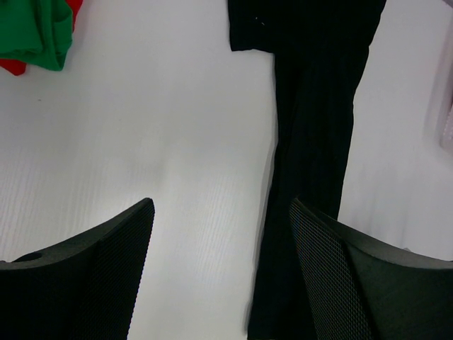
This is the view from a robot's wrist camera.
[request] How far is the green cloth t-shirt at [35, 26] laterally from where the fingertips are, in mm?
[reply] 171 mm left
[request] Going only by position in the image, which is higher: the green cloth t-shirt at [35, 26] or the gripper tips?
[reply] The green cloth t-shirt at [35, 26]
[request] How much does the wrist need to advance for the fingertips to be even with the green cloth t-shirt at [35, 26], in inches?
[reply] About 7.2 in
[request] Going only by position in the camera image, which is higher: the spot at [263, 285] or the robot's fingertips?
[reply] The robot's fingertips
